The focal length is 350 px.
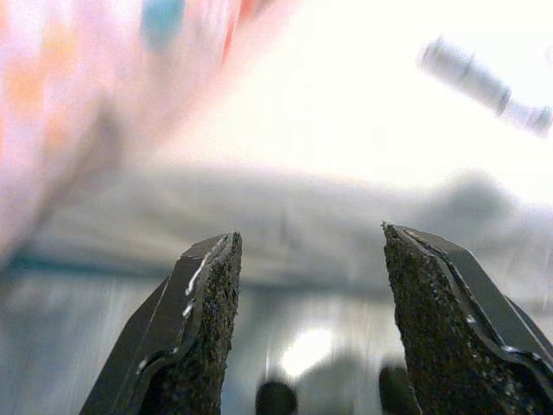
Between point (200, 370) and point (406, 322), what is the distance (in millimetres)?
55

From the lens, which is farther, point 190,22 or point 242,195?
point 242,195

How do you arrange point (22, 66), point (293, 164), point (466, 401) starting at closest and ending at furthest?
point (466, 401)
point (22, 66)
point (293, 164)

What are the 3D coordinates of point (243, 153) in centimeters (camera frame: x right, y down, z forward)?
(-2.4, -4.3, 26.0)

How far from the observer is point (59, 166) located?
203mm

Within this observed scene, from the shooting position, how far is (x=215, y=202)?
0.28 m

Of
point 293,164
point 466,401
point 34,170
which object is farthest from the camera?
point 293,164

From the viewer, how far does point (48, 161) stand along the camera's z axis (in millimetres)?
190

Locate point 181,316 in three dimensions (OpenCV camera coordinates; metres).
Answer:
(-0.018, 0.020, 0.066)

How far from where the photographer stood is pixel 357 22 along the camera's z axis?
302mm

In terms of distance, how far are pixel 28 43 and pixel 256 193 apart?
0.549 ft

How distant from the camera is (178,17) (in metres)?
0.21

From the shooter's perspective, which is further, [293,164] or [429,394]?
[293,164]

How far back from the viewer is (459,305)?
66 millimetres

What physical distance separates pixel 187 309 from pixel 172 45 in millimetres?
201

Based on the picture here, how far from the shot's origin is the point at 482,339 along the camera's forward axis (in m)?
0.06

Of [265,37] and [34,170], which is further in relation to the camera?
[265,37]

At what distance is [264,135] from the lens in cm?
26.1

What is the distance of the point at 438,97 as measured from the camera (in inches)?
11.44

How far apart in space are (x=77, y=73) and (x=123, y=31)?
34 millimetres

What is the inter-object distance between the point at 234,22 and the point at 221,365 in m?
0.27

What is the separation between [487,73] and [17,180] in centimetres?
36.4

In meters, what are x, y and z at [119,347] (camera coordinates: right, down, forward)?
(-0.029, 0.025, 0.064)
